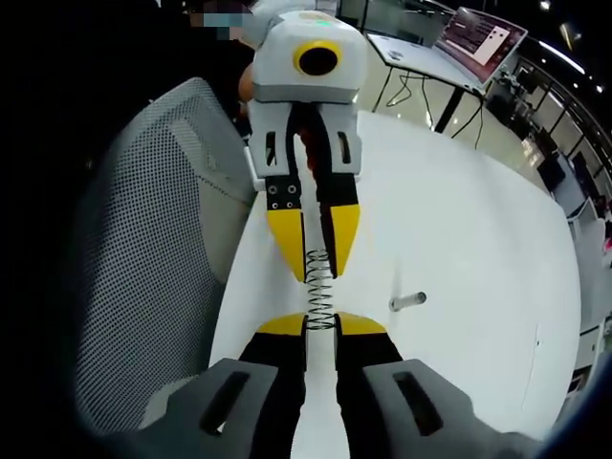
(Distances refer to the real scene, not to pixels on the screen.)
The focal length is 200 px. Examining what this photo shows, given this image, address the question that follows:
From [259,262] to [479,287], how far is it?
31.6cm

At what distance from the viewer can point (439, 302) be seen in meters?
0.210

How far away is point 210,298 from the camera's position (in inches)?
9.28

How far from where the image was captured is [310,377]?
0.170 m

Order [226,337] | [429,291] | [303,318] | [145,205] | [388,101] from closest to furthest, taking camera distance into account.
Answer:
[303,318], [145,205], [226,337], [429,291], [388,101]

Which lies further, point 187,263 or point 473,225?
point 473,225

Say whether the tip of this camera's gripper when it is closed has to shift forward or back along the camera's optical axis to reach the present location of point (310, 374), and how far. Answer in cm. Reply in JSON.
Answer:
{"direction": "forward", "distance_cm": 4.6}

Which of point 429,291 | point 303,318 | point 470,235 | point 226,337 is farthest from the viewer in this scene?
point 470,235

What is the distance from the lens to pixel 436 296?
0.702ft

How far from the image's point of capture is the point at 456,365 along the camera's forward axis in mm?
167

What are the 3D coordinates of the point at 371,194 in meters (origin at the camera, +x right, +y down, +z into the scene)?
(0.084, -0.048, 0.283)

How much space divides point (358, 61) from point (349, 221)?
0.107 m

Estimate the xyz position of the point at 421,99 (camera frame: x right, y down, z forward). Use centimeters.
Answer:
(64.0, -75.9, 90.6)

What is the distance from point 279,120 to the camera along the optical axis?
4.90 inches

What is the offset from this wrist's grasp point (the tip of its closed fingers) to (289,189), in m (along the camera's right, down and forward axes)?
(-0.019, -0.085, 0.000)

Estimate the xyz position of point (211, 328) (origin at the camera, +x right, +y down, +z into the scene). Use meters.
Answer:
(-0.139, 0.138, 0.227)

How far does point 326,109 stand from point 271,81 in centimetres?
4.8

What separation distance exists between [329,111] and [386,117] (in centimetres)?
34.5

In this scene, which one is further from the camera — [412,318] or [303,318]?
[412,318]

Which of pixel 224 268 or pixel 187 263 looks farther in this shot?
pixel 224 268

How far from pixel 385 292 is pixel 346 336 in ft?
0.495

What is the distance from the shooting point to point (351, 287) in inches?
8.66

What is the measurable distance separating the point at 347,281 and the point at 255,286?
0.105 meters

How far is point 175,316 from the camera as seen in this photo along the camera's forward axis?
171 millimetres

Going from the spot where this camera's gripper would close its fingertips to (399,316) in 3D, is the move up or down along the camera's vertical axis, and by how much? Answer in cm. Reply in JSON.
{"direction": "down", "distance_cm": 4.1}

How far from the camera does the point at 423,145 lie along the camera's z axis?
354 millimetres

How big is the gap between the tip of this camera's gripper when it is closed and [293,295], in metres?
0.093
